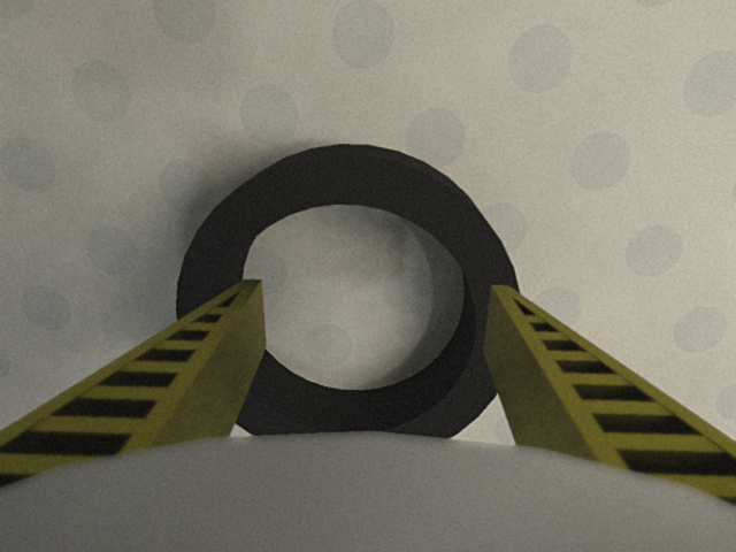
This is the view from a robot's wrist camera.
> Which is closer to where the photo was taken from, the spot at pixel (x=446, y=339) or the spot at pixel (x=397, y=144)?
The spot at pixel (x=397, y=144).
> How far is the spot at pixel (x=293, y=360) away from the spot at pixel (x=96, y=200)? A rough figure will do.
Roughly 85mm.
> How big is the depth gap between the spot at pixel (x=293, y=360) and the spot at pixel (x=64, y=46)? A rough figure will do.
Roughly 36mm.
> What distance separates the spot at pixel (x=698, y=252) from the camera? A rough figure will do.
Roughly 156mm.
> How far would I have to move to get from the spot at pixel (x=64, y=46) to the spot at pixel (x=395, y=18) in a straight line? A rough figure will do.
Roughly 95mm.
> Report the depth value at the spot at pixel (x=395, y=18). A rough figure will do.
Roughly 134mm.
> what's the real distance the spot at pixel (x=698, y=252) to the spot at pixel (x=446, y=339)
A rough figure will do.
Roughly 86mm.
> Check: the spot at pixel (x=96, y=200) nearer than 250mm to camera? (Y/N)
Y.
